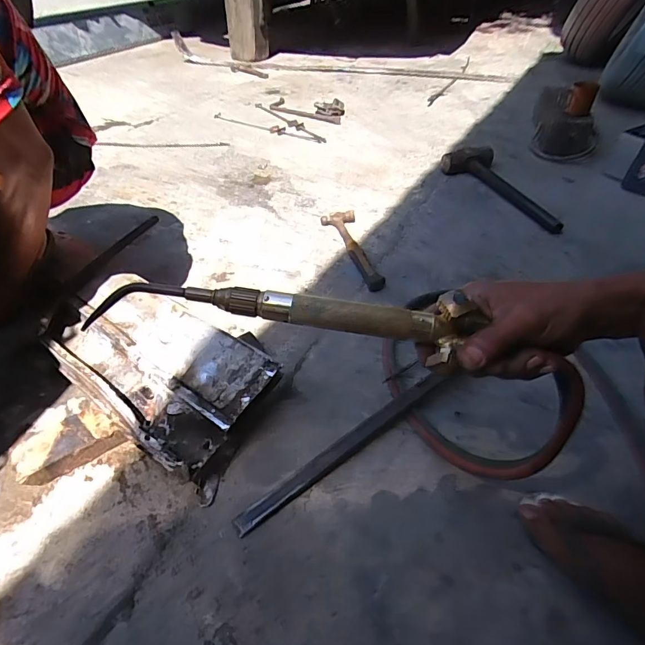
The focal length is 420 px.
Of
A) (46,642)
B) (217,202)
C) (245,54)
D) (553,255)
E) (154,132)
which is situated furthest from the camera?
(245,54)

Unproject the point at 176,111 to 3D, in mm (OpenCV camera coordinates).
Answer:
(-655, -944, 1832)

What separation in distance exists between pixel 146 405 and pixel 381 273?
571 mm

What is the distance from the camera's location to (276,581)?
519 mm

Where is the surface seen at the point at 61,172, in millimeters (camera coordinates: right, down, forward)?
(-486, -278, 751)

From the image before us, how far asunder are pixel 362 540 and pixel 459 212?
0.920 meters

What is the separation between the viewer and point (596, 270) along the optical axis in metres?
1.010

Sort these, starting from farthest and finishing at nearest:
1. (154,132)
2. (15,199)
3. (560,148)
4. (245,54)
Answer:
(245,54)
(154,132)
(560,148)
(15,199)

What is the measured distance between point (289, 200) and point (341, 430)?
0.775m

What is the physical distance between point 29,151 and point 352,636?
29.15 inches

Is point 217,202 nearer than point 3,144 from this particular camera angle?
No

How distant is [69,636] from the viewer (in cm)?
47.1

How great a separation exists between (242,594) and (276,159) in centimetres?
126.8

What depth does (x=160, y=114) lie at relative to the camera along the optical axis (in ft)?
5.940

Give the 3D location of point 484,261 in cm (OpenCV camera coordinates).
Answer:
(38.5, -14.6, 103.1)

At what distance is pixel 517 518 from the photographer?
0.571 metres

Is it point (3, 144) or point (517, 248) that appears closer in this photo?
point (3, 144)

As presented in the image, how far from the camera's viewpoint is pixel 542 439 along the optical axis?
2.176ft

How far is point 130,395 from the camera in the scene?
2.138 feet

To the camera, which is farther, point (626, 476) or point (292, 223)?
point (292, 223)

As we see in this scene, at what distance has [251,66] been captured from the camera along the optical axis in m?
2.415

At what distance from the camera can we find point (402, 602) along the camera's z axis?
510 mm

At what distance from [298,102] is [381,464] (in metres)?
1.748
